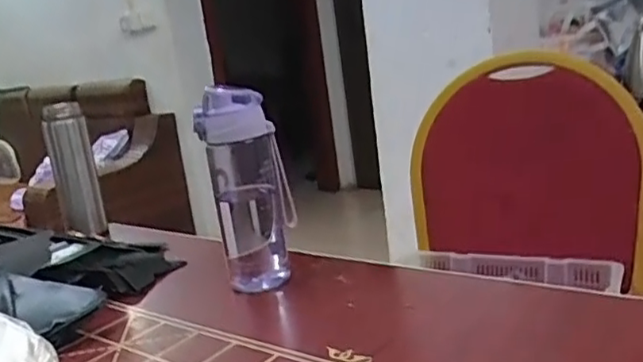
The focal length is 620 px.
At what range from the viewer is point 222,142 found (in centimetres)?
65.2

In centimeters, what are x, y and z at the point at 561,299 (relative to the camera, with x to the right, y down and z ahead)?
(21.6, 10.7, 56.1)

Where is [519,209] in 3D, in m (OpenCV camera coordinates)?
(0.418, 0.061, 1.315)

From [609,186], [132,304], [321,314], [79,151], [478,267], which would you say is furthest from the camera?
[609,186]

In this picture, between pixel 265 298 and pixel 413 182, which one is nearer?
pixel 265 298

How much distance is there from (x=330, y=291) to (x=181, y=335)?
0.159 meters

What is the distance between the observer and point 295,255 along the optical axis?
29.90 inches

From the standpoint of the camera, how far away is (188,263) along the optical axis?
2.655ft

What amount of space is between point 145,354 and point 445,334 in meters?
0.276

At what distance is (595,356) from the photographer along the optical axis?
0.472m

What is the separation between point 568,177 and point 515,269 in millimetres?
247

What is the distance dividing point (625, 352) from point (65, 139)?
80.7 cm

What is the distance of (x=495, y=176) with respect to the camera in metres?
1.231

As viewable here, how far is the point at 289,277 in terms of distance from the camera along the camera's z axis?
2.284ft

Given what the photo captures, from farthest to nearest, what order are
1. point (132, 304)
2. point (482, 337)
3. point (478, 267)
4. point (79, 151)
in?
1. point (478, 267)
2. point (79, 151)
3. point (132, 304)
4. point (482, 337)

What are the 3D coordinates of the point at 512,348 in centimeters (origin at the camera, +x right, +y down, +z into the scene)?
(15.0, 13.2, 49.0)

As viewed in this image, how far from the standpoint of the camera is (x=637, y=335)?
19.70 inches

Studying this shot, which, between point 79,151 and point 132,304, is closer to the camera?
point 132,304

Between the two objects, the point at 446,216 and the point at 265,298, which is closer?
the point at 265,298

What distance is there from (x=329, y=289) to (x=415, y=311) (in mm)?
111

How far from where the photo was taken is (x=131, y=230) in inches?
39.68

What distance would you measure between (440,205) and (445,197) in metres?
0.026

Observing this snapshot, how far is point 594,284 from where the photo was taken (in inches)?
43.50
